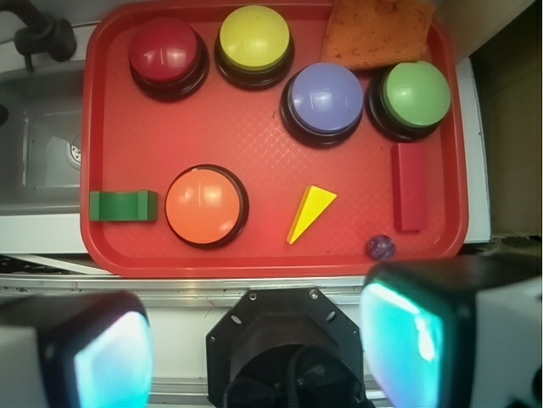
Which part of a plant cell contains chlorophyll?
The chloroplast
Can you tell how far the small yellow wedge at <310, 212> is from the camera (centimetres)? No need to be exact.
27 cm
Tell me how far into the scene the point at <476, 214> sits, measured from the camera. I need it in centimetres. No need to be exact.
31 cm
depth from camera for the red tray at <254, 144>
I need it in centimetres. No need to be exact.
30 cm
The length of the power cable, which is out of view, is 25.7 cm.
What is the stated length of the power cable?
The stated length of the power cable is 25.7 cm.
The yellow button at <254, 38> closer than 60 cm to the lens? (yes/no)
yes
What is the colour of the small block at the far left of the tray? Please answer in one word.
Green
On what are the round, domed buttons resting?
The round, domed buttons are resting on a red tray.
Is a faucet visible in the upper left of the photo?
Yes, a dark faucet is visible in the upper left.
